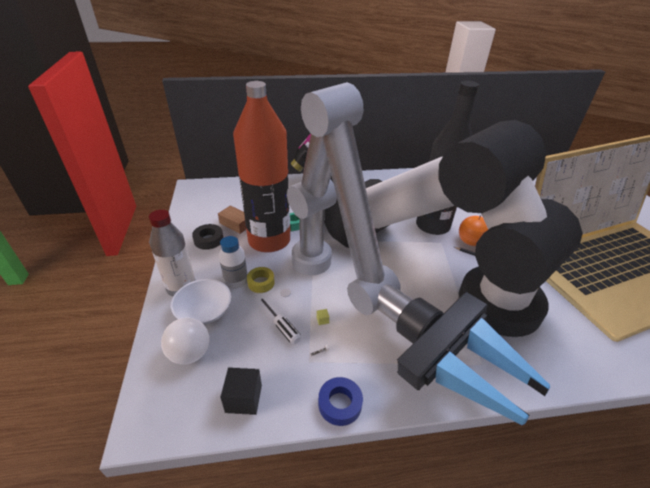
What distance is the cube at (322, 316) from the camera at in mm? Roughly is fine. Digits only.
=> 637
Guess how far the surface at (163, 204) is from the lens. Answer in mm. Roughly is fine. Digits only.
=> 2038
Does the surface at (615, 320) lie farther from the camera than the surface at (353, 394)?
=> yes
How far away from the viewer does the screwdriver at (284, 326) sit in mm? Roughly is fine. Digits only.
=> 619
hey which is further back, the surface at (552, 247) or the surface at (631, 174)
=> surface at (631, 174)
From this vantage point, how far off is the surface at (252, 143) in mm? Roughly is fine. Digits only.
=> 626
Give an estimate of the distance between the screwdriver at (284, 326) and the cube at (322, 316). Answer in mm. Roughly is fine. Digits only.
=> 64
